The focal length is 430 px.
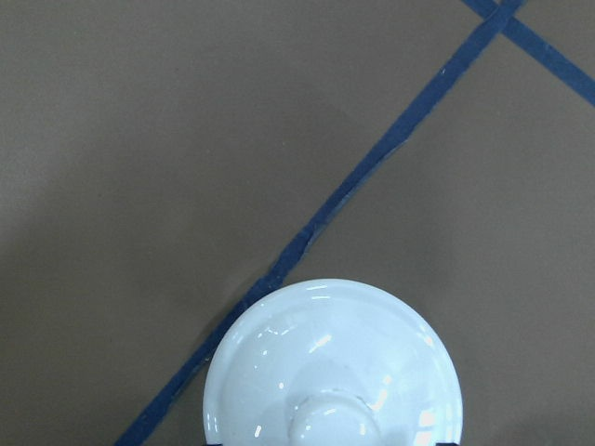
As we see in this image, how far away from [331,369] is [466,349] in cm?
6.1

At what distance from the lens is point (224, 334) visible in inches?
7.41

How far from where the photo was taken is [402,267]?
0.189 m

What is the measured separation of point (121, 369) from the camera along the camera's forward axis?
0.616ft

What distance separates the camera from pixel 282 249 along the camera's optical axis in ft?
0.623

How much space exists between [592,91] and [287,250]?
0.504 feet

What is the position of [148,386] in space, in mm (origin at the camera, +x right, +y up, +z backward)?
(-65, -70, -187)

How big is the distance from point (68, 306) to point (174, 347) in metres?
0.050

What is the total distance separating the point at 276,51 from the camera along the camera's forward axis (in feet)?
0.645

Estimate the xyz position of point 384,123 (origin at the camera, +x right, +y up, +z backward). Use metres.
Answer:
(0.039, 0.046, -0.193)

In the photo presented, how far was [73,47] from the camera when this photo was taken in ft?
0.646

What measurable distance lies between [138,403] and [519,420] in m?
0.164

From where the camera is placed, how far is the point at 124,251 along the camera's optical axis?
0.191 metres

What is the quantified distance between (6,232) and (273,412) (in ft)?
0.462

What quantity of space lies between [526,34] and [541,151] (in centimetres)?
5.4

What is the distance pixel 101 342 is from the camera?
189 millimetres

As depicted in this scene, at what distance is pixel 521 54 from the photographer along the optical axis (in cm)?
19.4

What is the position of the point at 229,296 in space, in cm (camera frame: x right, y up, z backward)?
(-3.0, -3.1, -18.9)
